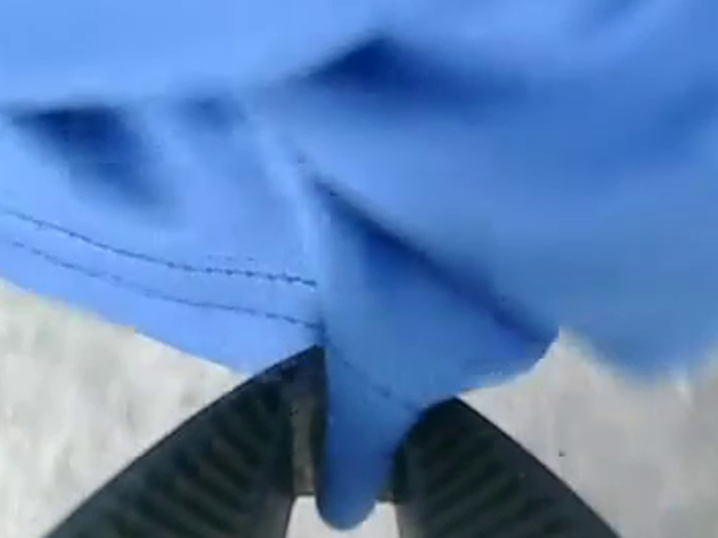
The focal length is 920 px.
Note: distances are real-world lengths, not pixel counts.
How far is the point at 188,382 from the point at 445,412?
74mm

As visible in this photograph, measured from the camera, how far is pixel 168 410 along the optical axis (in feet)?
0.615

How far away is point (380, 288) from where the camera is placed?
5.12 inches

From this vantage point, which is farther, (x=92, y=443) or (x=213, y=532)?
(x=92, y=443)

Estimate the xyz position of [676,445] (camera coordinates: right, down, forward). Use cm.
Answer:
(6.3, 3.5, 18.3)

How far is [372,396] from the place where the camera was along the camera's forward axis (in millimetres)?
126

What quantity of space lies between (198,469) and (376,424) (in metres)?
0.027

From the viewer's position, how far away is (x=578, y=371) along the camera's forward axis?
177 millimetres

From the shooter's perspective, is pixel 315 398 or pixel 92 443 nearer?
pixel 315 398

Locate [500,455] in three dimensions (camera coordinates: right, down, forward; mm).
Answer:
(17, 23, 113)

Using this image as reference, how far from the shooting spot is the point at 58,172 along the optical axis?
0.149 m

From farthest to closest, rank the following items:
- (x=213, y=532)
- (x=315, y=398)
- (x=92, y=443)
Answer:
(x=92, y=443)
(x=315, y=398)
(x=213, y=532)

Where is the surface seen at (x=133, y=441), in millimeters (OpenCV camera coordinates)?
(-46, 35, 192)

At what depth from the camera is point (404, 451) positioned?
0.391ft

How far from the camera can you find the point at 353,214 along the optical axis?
0.131 m

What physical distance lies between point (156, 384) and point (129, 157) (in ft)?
0.180

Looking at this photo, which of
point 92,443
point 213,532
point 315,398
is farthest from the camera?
point 92,443

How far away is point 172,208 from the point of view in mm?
147

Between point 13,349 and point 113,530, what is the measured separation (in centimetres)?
9.8

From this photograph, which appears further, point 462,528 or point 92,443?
point 92,443

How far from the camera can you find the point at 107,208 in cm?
15.0
